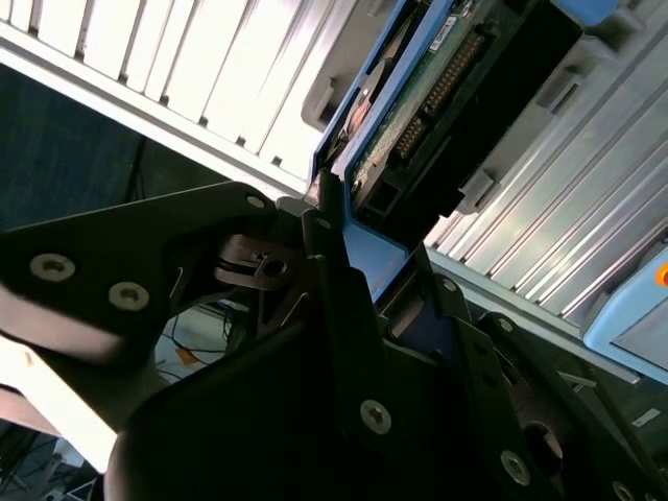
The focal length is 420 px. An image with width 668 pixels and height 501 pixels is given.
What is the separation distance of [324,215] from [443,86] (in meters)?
0.051

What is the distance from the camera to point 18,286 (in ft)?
0.213

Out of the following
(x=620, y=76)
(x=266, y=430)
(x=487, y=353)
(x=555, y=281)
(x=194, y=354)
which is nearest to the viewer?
(x=266, y=430)

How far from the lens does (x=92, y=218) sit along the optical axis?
0.083m

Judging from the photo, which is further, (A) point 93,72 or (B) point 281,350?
(A) point 93,72

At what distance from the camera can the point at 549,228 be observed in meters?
0.452

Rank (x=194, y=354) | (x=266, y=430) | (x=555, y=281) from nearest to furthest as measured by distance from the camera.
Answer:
(x=266, y=430)
(x=555, y=281)
(x=194, y=354)

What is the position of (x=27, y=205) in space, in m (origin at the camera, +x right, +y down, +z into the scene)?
(-1.023, -0.141, 1.371)

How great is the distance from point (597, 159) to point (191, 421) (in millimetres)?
466

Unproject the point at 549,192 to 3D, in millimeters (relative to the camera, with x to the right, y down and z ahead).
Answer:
(227, -57, 429)

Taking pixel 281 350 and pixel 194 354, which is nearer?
pixel 281 350

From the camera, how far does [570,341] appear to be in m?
0.534

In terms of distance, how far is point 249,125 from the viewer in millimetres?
402

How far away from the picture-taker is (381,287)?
144mm

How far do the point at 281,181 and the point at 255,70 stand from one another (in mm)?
109

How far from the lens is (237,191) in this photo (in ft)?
0.367

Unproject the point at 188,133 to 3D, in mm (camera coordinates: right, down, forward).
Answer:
(-142, -112, 406)

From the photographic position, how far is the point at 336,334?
0.264 ft

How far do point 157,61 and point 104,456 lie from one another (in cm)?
38.7

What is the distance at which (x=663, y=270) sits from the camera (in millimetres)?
426

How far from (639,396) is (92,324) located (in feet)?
7.534

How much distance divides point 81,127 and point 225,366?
143.2cm

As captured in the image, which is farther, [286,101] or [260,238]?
[286,101]
